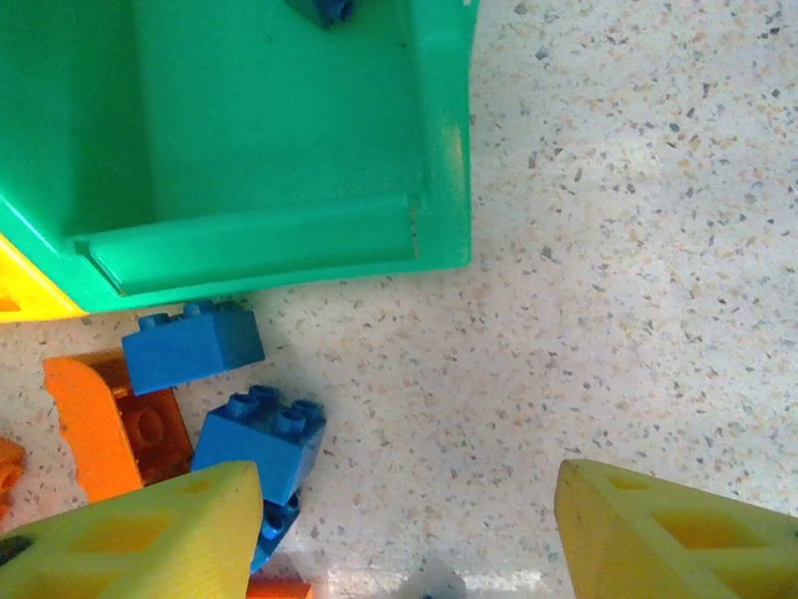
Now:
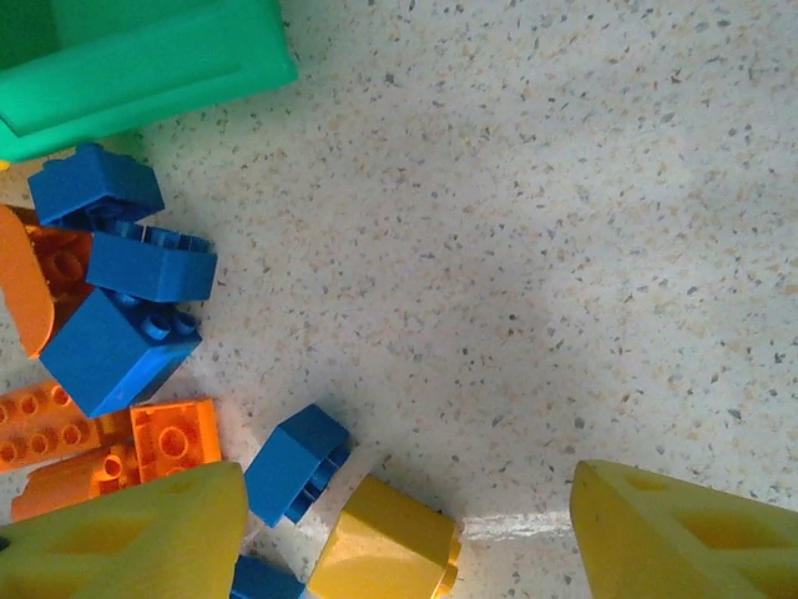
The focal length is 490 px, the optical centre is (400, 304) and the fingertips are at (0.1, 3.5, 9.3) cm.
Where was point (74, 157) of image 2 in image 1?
[184, 318]
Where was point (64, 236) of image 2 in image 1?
[150, 397]
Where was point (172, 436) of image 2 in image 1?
out of view
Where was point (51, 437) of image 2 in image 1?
out of view
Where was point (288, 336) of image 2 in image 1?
[405, 519]
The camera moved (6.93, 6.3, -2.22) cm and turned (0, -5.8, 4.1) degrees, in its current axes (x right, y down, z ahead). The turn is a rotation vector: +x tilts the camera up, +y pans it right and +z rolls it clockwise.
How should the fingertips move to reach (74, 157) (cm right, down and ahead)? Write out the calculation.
In image 1: (184, 318)
Lens distortion: small
Without the rotation = (184, 318) rotated by (0, 5.8, -4.1) degrees = (242, 331)
Disparity in y = 331 - 157 = 174 px
Pixels from centre = 331 - 304 = 27 px
Depth = (focal length * move down - pixels from centre * move ahead) / disparity = (490 * 6.3 - 27 * (-2.22)) / 174 = (3087 - (-59.94)) / 174 = 3146.94 / 174 = 18.1 cm
Right of the camera ≈ -12.2 cm
Down from the camera ≈ -5.5 cm
From the fingertips = (right, down, depth) - fingertips = (-12.2, -5.5, 18.1) - (0.1, 3.5, 9.3) = (-12.3, -9.0, 8.8) cm
Would closing now pinch that exact spot? no
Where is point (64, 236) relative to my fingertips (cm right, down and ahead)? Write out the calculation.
In image 1: (150, 397)
Lens distortion: small
Without the rotation = (150, 397) rotated by (0, 5.8, -4.1) degrees = (216, 408)
Disparity in y = 408 - 236 = 172 px
Pixels from centre = 408 - 304 = 104 px
Depth = (focal length * move down - pixels from centre * move ahead) / disparity = (490 * 6.3 - 104 * (-2.22)) / 172 = (3087 - (-230.88)) / 172 = 3317.88 / 172 = 19.3 cm
Right of the camera ≈ -13.4 cm
Down from the camera ≈ -2.7 cm
From the fingertips = (right, down, depth) - fingertips = (-13.4, -2.7, 19.3) - (0.1, 3.5, 9.3) = (-13.5, -6.2, 10.0) cm
Would closing now pinch that exact spot? no
